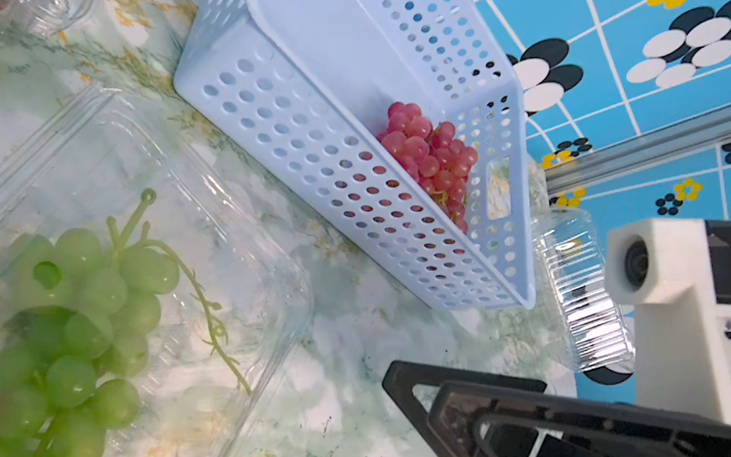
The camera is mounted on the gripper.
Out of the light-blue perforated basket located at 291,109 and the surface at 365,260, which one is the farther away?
surface at 365,260
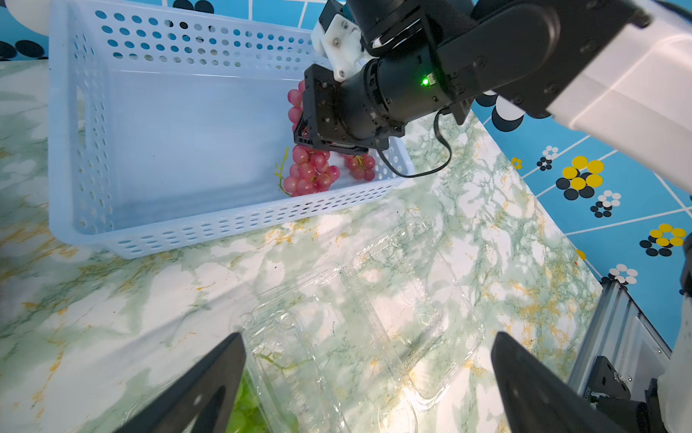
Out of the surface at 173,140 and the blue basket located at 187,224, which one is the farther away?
surface at 173,140
